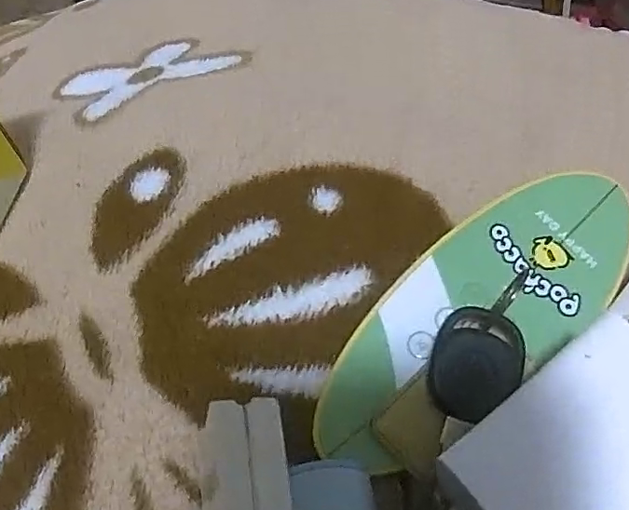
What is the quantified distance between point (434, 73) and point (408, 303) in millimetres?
143

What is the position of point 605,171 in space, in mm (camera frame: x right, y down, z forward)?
(123, -42, 222)

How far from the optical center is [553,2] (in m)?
0.861

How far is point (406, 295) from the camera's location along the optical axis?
0.179 metres

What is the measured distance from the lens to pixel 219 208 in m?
0.214

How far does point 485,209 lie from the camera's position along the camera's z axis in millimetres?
194

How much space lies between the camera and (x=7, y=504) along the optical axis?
0.151m

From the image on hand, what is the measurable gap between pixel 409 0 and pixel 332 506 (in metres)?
0.310

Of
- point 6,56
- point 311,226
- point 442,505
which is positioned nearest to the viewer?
point 442,505

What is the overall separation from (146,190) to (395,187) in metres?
0.097

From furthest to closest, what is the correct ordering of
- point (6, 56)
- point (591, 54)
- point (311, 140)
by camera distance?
point (6, 56) → point (591, 54) → point (311, 140)

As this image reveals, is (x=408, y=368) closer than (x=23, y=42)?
Yes

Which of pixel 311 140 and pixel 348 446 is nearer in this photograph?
pixel 348 446

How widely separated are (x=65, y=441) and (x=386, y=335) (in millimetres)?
107

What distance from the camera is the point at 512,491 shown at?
0.113m

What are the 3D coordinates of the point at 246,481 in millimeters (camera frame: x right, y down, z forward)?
(-13, 45, 108)

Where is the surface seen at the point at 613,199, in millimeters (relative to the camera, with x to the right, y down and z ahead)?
(110, -27, 193)

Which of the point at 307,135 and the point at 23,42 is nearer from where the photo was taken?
the point at 307,135

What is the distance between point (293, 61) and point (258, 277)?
0.138 meters

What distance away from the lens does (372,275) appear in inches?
7.51

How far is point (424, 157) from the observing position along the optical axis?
0.741ft

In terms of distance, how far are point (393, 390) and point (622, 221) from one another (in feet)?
0.355

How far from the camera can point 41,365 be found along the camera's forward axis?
18.1cm
